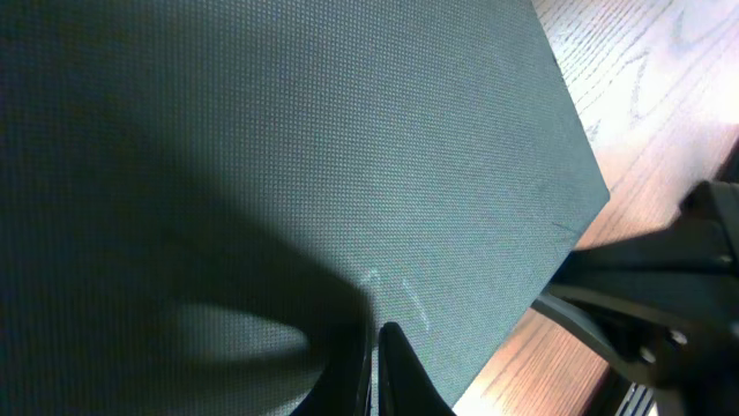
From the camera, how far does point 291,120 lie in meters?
0.079

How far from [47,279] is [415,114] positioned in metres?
0.082

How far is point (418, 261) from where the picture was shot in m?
0.104

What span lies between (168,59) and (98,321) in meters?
0.049

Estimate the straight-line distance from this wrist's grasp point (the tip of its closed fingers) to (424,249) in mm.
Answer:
29

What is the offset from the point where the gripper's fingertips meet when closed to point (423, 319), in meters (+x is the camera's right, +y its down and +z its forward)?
(0.015, -0.003, 0.010)

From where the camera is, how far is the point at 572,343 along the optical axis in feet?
1.008

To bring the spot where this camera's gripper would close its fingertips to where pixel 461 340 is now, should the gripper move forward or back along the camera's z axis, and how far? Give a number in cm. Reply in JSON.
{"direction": "forward", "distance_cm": 1.8}

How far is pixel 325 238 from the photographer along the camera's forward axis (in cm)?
8.8

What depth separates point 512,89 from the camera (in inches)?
4.36

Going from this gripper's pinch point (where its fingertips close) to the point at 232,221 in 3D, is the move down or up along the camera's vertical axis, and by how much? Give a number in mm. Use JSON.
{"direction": "up", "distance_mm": 31}

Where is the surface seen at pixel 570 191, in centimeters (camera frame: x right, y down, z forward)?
(6.9, -0.6, 12.9)

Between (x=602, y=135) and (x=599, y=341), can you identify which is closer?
(x=599, y=341)

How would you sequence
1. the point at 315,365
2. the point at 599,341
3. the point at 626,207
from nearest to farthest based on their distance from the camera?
the point at 315,365 < the point at 599,341 < the point at 626,207

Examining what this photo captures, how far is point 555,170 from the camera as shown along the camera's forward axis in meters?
0.124

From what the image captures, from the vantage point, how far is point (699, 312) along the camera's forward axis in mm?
130

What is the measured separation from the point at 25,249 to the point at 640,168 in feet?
1.328

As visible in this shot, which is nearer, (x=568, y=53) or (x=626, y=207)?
(x=568, y=53)

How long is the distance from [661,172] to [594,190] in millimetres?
295

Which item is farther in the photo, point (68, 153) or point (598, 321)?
point (598, 321)

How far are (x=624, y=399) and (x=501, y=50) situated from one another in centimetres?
36.8

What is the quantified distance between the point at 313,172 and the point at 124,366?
5.3cm

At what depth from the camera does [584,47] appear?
271 millimetres

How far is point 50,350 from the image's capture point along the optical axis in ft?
0.209

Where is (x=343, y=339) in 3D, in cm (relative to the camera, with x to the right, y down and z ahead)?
(-0.6, 2.9, 8.2)

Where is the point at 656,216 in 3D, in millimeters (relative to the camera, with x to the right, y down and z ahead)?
(275, 7, 359)

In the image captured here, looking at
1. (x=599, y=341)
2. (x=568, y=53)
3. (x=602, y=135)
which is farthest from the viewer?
(x=602, y=135)
